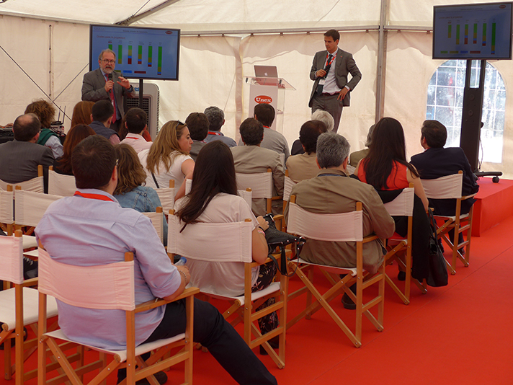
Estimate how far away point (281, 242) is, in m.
2.711
